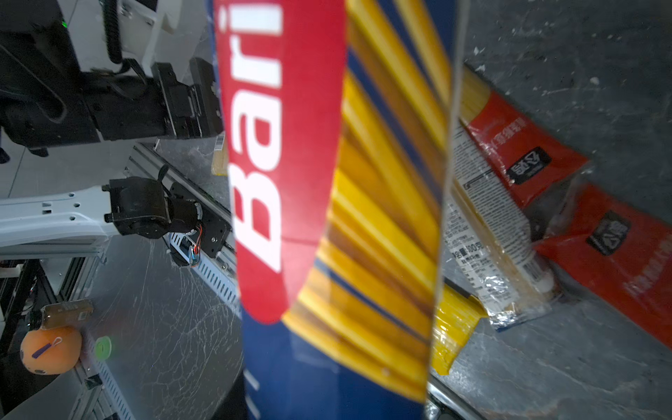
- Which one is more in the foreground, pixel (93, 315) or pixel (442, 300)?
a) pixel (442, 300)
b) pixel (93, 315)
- a
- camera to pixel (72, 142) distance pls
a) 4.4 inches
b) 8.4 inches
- b
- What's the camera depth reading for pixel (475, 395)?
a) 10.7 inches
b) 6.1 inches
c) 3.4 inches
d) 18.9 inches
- a
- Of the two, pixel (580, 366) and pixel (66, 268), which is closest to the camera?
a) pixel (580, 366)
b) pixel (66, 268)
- a
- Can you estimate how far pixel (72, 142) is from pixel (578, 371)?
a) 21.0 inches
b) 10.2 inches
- a
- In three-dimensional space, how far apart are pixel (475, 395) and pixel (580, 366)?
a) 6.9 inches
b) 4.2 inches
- b
